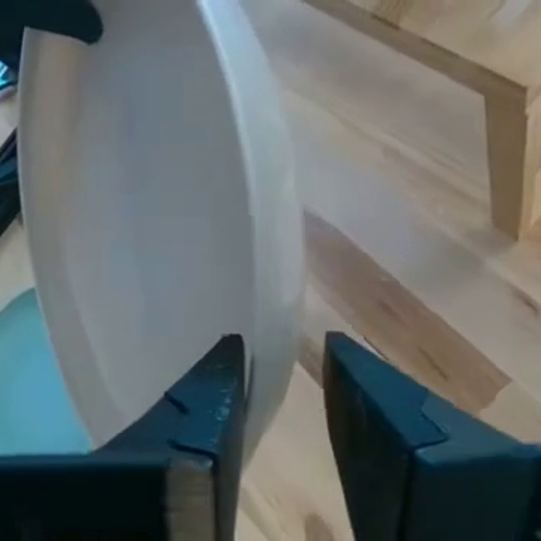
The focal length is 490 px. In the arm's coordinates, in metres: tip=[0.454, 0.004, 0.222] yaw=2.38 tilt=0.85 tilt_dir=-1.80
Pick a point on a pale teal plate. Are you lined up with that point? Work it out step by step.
Pale teal plate: at (18, 414)
Where the gripper would land, going straight down: (287, 354)
Error right in the image ~ -0.375 m
Error up in the image ~ 0.007 m, ignoring height (the point only appears below the landing spot because of the viewpoint)
Image right, in the arm's axes = (cos(yaw), sin(yaw)) = (cos(2.38), sin(2.38)) = (-0.724, 0.690)
Image up, in the arm's axes = (-sin(yaw), cos(yaw)) = (-0.690, -0.724)
Move = error right * image right + error up * image up = -0.375 * (-0.724, 0.690) + 0.007 * (-0.690, -0.724) = (0.267, -0.264) m
New position = tip + move = (0.454, 0.004) + (0.267, -0.264) = (0.721, -0.260) m
Distance to move = sqrt(0.267**2 + (-0.264)**2) = 0.375 m
Lined up (within 0.02 m)? 0.375 >= 0.02, so no
